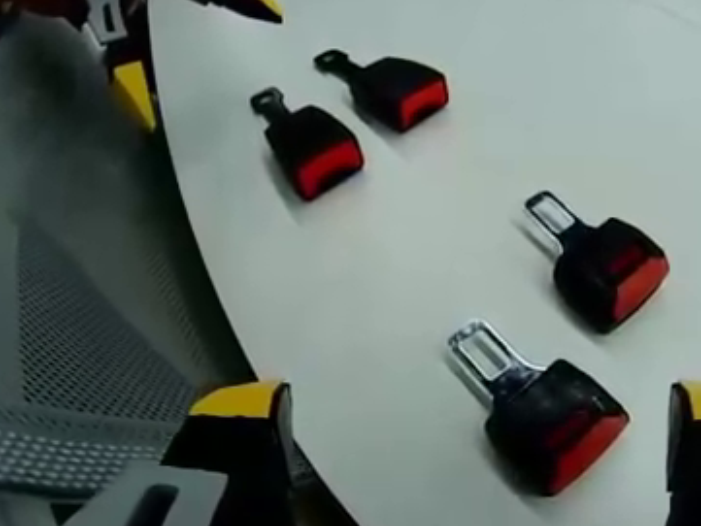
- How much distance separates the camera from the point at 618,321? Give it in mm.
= 177
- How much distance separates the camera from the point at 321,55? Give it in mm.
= 374
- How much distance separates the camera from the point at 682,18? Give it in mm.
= 330
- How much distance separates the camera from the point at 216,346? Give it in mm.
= 237
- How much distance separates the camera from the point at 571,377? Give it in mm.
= 156
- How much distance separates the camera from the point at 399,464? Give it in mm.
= 178
